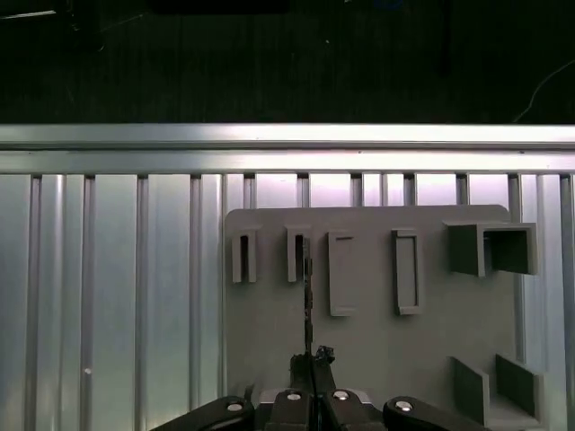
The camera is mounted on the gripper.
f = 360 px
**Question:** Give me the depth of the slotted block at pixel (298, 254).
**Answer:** 24.7 centimeters

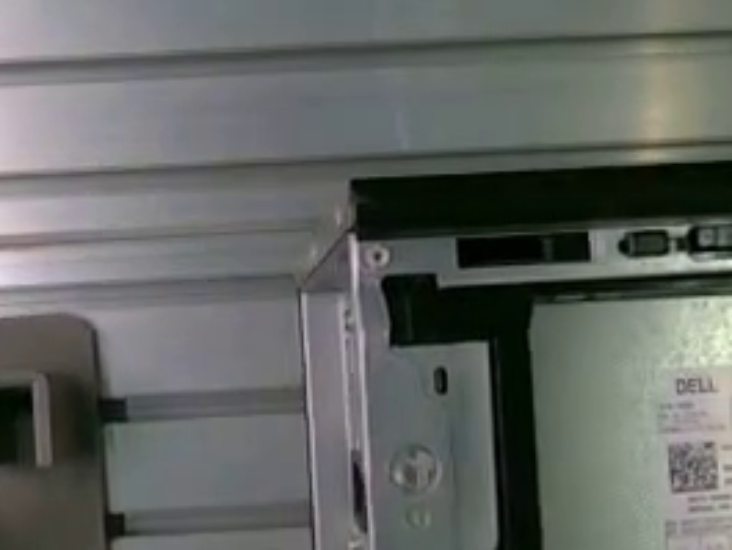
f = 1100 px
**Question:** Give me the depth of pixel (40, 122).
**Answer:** 37.6 centimeters

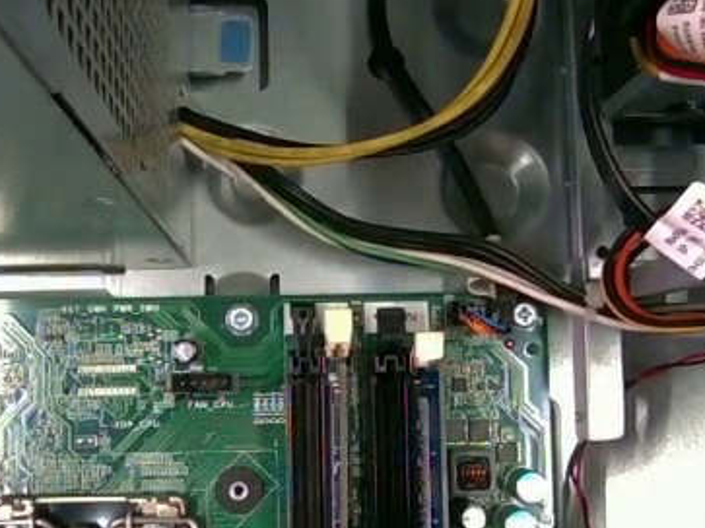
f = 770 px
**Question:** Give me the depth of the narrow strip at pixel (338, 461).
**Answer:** 18.6 centimeters

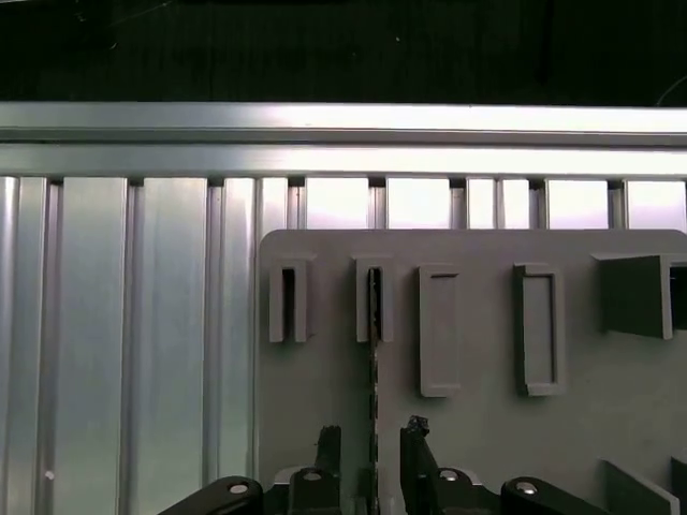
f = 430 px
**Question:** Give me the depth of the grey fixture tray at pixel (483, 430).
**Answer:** 19.8 centimeters

